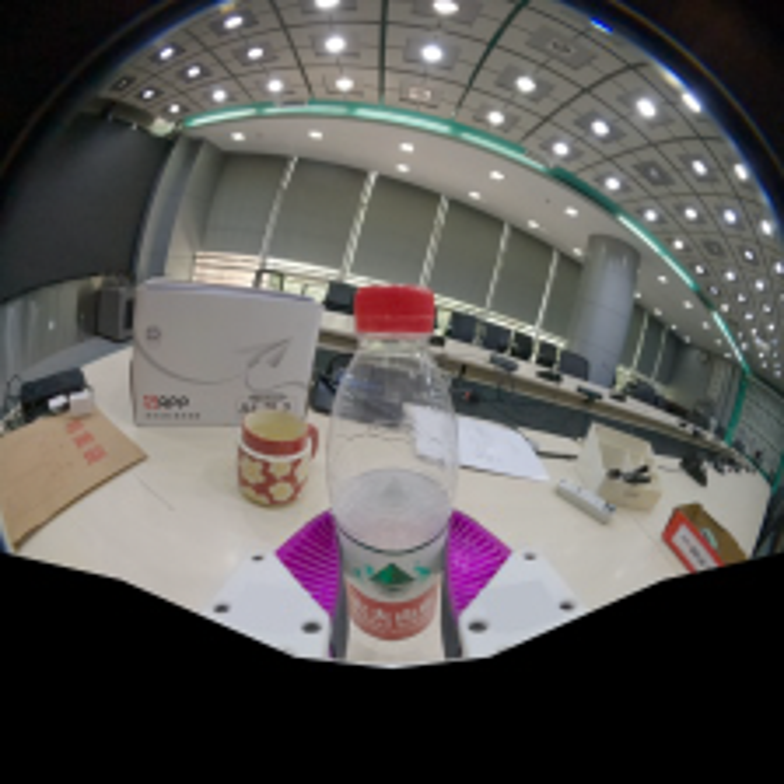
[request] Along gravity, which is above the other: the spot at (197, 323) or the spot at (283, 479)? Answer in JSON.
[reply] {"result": "spot at (197, 323)"}
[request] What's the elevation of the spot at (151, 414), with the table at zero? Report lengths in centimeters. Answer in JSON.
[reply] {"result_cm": 2.1}
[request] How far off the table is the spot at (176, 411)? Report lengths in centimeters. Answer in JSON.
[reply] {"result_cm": 2.6}
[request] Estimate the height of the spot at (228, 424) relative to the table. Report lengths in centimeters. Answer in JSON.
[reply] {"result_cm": 0.0}
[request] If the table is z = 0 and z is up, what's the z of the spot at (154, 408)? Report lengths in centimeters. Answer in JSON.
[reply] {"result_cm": 3.1}
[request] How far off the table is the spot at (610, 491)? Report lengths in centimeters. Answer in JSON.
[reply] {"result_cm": 3.1}
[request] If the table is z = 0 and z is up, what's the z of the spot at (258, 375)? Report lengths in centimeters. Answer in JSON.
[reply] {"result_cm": 9.2}
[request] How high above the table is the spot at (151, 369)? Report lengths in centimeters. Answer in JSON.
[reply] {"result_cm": 9.6}
